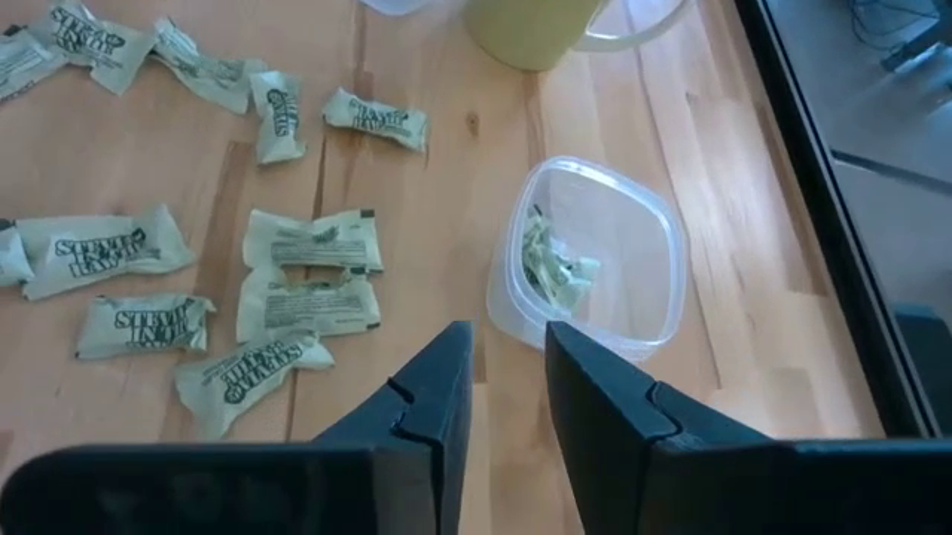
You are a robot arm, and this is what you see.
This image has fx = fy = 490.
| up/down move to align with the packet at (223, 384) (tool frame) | down by 52 mm |
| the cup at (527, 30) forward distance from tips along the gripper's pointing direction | 236 mm |
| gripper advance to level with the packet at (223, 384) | 60 mm |
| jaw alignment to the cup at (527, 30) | right by 23 mm, up by 86 mm |
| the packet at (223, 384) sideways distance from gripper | left by 106 mm |
